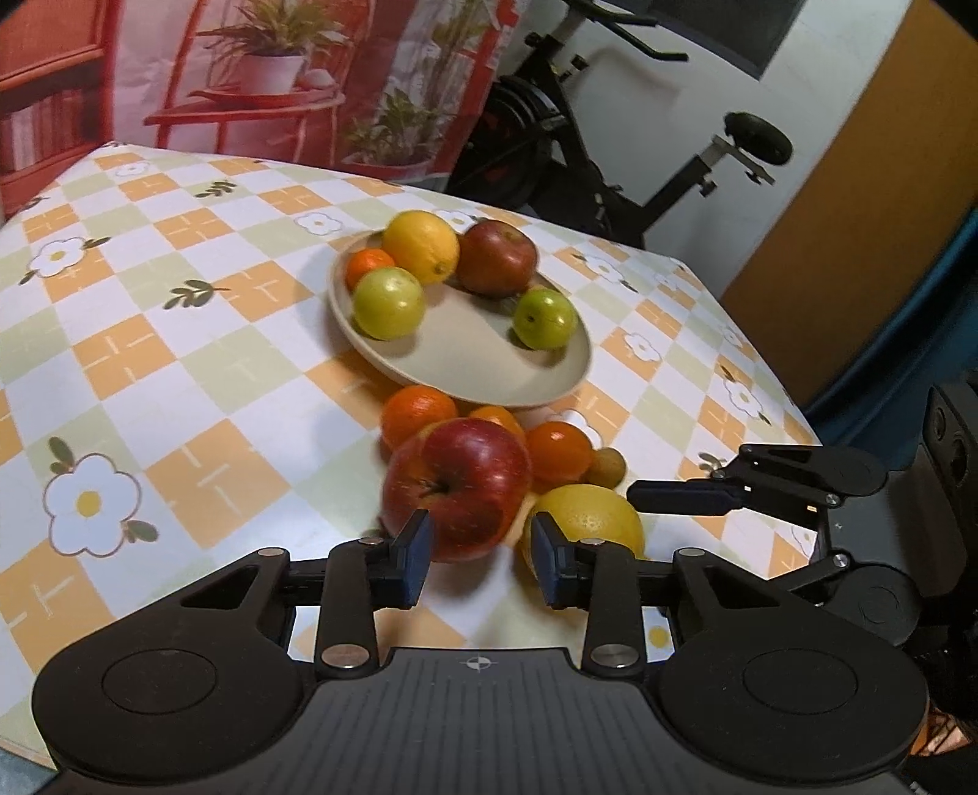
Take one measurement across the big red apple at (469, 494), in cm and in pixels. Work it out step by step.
True span ~ 5.7 cm
Edges: (396, 450), (512, 520)
Span in pixels = sqrt((512 - 396)**2 + (520 - 450)**2) = 135 px
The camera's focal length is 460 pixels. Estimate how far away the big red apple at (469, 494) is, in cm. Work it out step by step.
Distance = focal length * true span / span in pixels = 460 * 5.7 / 135 = 19.4 cm
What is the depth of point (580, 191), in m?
1.199
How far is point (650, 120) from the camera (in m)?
1.200
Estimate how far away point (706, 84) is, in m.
1.030
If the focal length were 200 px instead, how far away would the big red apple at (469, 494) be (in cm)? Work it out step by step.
Distance = focal length * true span / span in pixels = 200 * 5.7 / 135 = 8.4 cm
